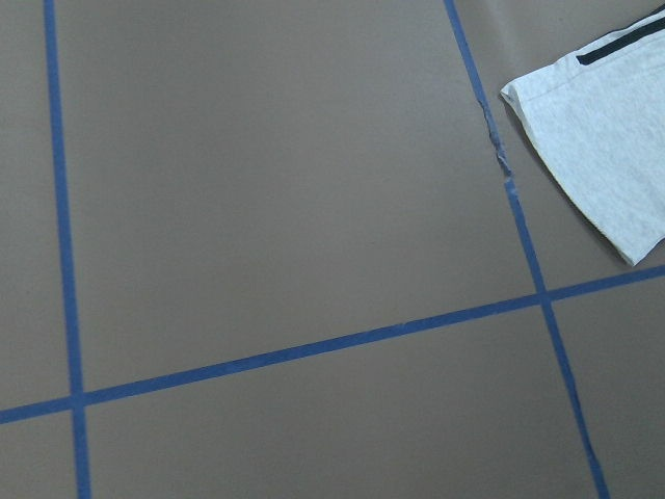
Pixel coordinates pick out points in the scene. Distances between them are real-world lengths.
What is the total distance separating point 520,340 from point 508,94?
0.815 ft

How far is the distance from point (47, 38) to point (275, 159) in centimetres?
24.8

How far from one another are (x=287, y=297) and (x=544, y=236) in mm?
251

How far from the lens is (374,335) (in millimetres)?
421

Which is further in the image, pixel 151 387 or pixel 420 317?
pixel 420 317

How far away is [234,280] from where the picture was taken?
0.419m

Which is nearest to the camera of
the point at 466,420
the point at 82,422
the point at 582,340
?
the point at 82,422

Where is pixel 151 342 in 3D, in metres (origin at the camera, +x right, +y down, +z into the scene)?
(-0.150, 0.075, 0.399)

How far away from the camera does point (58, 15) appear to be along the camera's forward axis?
46.5 centimetres

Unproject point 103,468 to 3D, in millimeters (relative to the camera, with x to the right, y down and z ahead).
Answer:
(-178, 167, 373)

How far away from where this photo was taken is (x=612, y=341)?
17.38 inches

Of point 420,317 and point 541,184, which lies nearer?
point 420,317

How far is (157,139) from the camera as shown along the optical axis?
444mm

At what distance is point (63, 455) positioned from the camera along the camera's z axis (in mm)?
372

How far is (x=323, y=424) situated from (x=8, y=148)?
0.367m

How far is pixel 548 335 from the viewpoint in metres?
0.437

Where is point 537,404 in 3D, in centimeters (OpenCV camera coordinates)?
(17.8, 13.3, 42.1)

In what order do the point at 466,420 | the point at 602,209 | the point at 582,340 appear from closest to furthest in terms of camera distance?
the point at 466,420
the point at 582,340
the point at 602,209

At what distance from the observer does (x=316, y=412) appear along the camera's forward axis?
0.400 metres

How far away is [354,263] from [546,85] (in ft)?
0.917

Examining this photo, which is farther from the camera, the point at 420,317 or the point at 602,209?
the point at 602,209

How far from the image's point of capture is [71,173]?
0.428 meters

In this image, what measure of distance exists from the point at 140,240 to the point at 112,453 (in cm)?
17.3
